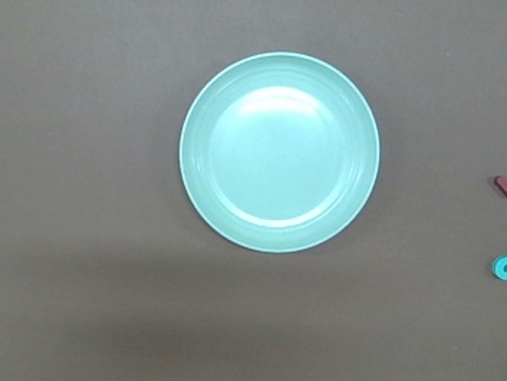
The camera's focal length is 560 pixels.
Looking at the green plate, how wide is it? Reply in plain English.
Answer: roughly 7.8 inches
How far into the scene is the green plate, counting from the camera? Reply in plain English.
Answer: About 22.4 inches.
